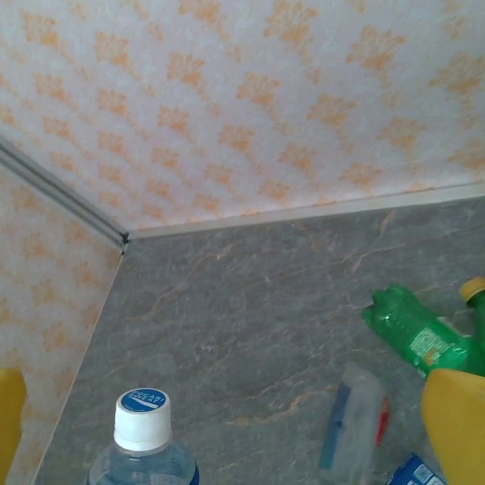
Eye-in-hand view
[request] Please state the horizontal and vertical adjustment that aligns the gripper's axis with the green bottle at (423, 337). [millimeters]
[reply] right: 198 millimeters / down: 187 millimeters
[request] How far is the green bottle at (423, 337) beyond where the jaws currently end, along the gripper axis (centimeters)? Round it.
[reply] 24 centimeters
